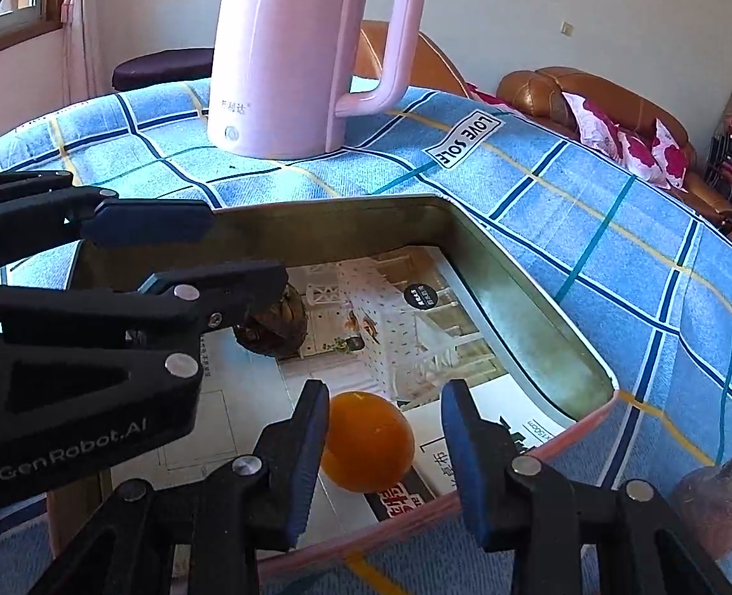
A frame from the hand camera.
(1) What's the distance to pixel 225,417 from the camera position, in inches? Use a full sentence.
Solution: In this image, the depth of pixel 225,417 is roughly 5.7 in.
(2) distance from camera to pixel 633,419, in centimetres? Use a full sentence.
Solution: Pixel 633,419 is at a depth of 16.8 cm.
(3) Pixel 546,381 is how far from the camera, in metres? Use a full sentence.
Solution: Pixel 546,381 has a depth from the camera of 0.170 m.
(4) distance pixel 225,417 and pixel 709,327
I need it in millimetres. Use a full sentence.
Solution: Measured point to point, pixel 225,417 and pixel 709,327 are 329 mm apart.
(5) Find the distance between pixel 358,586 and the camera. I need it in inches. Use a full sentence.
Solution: Seen from the camera, pixel 358,586 lies at a depth of 4.2 in.
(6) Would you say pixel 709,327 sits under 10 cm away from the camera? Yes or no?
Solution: no
